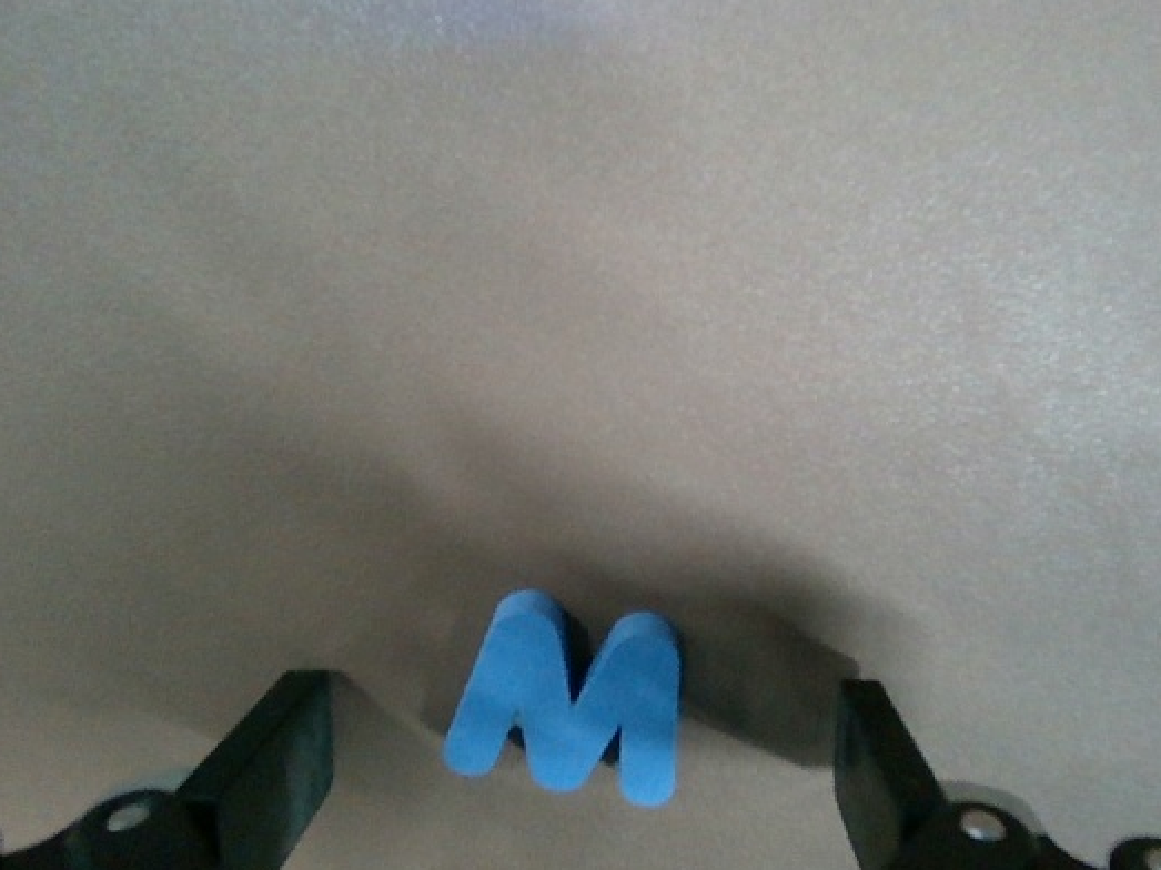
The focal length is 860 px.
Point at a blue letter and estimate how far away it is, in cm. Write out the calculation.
Pixel: (516, 686)
Edges: (470, 677), (675, 715)
Size in the image = √((675 - 470)² + (715 - 677)²) = 208 px
Actual size ≈ 3.3 cm
Depth = focal length × actual size / size in the image = 860 × 3.3 / 208 = 13.6 cm
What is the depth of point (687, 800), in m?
0.150
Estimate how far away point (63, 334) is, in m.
0.130
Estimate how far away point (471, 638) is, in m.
0.143
